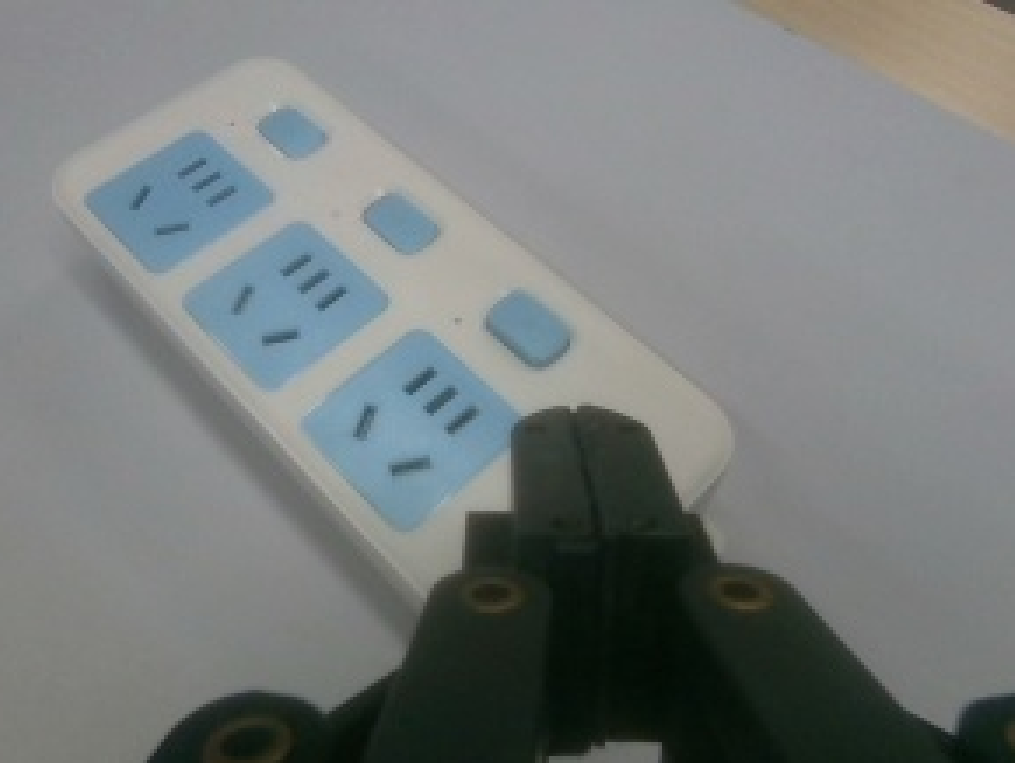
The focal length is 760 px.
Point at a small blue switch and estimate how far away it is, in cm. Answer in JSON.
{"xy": [526, 323], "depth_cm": 16.4}
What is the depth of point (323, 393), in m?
0.157
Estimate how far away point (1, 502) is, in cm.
17.6
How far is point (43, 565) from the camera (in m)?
0.170
